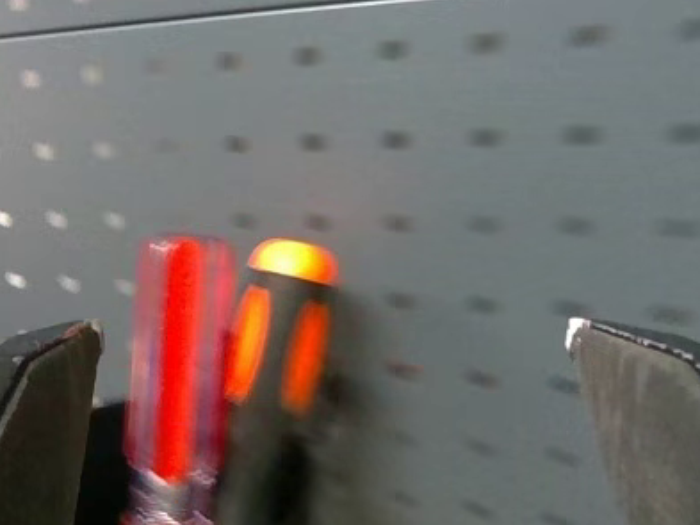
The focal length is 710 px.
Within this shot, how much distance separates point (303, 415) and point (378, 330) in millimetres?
41

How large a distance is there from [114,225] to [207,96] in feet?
0.197

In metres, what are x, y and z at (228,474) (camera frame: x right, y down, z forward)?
(-0.034, 0.059, 0.191)

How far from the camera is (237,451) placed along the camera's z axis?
0.190 metres

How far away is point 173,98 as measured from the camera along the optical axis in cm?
21.7

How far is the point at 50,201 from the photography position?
0.244m

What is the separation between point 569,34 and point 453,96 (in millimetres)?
31

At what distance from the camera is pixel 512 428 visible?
21.8cm

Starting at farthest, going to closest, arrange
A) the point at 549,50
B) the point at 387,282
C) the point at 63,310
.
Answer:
the point at 63,310
the point at 387,282
the point at 549,50

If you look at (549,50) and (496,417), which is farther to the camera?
(496,417)

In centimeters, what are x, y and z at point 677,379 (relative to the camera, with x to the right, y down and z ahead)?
(3.7, 1.4, 8.4)

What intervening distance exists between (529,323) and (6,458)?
0.532 ft

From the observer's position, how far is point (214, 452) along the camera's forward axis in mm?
192

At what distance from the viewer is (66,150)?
235 mm

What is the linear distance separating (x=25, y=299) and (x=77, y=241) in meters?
0.040

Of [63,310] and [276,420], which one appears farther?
[63,310]

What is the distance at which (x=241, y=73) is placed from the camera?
0.680 feet

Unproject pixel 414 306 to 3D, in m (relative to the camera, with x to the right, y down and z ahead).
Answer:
(0.019, 0.014, 0.214)

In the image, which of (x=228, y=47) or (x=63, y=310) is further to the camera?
(x=63, y=310)

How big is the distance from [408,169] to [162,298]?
77 mm

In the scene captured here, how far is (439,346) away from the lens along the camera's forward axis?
0.216 meters

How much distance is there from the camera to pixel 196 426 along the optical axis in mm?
189

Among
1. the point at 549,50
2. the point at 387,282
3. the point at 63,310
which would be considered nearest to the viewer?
the point at 549,50
